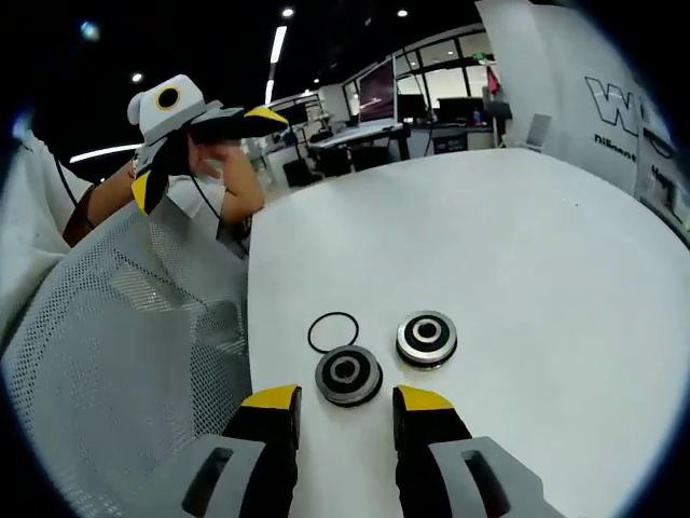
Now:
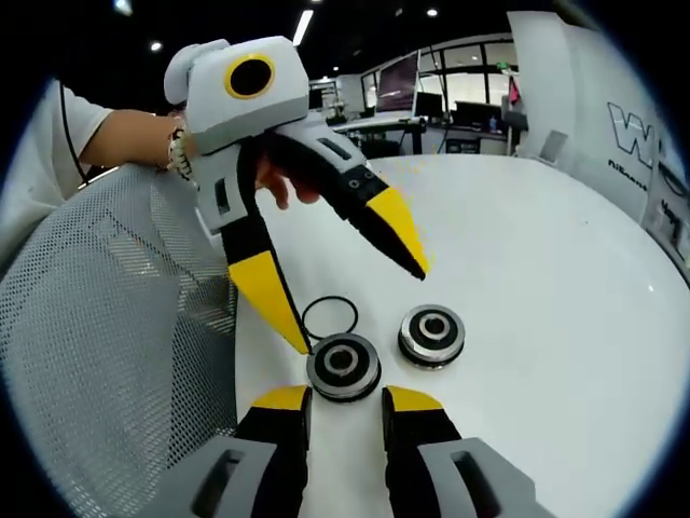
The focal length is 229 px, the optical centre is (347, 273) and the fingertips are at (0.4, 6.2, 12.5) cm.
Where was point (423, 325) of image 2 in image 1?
[416, 330]
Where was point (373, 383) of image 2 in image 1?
[375, 387]
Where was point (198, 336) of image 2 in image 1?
[215, 360]
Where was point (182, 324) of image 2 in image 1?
[197, 349]
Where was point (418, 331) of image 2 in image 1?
[412, 337]
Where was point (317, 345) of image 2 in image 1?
[323, 358]
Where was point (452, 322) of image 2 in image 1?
[443, 325]
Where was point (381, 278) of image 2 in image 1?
[376, 290]
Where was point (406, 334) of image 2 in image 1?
[402, 340]
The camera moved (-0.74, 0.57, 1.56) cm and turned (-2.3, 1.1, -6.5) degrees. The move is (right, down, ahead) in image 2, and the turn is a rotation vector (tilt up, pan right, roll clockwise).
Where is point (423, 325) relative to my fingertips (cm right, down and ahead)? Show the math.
Same point in image 1: (416, 330)
Lens distortion: small
Corrected for the turn = (416, 330) rotated by (2.3, -1.1, 6.5) degrees = (404, 327)
Disparity in x = 404 - 423 = -19 px
Pixels from centre = 404 - 347 = 57 px
Depth = (focal length * move right - pixels from centre * move ahead) / disparity = (229 * (-0.74) - 57 * 1.56) / (-19) = (-169.46 - 88.92) / (-19) = -258.38 / (-19) = 13.6 cm
Right of the camera ≈ 4.7 cm
Down from the camera ≈ 3.3 cm
From the fingertips = (right, down, depth) - fingertips = (4.7, 3.3, 13.6) - (0.4, 6.2, 12.5) = (4.3, -2.9, 1.1) cm
Between the fingers? no
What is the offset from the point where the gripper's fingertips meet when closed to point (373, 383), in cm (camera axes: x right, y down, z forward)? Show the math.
Same point in image 1: (375, 387)
Lens distortion: small
Corrected for the turn = (375, 387) rotated by (2.3, -1.1, 6.5) degrees = (358, 378)
Disparity in x = 358 - 373 = -15 px
Pixels from centre = 358 - 347 = 11 px
Depth = (focal length * move right - pixels from centre * move ahead) / disparity = (229 * (-0.74) - 11 * 1.56) / (-15) = (-169.46 - 17.16) / (-15) = -186.62 / (-15) = 12.4 cm
Right of the camera ≈ 1.5 cm
Down from the camera ≈ 6.5 cm
From the fingertips = (right, down, depth) - fingertips = (1.5, 6.5, 12.4) - (0.4, 6.2, 12.5) = (1.1, 0.3, -0.1) cm
Between the fingers? yes
